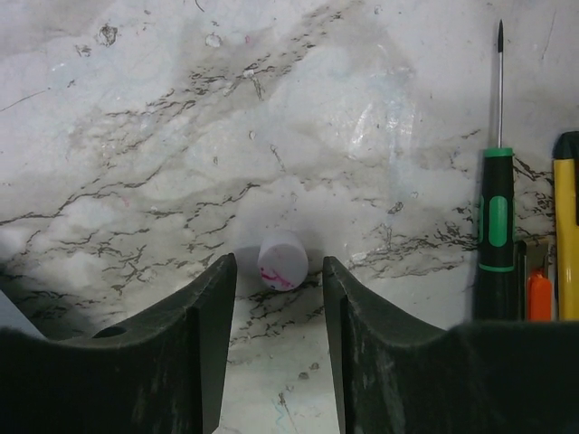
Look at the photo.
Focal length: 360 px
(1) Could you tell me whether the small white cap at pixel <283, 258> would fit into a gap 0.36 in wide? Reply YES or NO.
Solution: NO.
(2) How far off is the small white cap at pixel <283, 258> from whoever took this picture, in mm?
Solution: Roughly 137 mm.
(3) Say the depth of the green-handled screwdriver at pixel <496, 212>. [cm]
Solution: Roughly 14.5 cm.
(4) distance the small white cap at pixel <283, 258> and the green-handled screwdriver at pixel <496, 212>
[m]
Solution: Roughly 0.090 m.
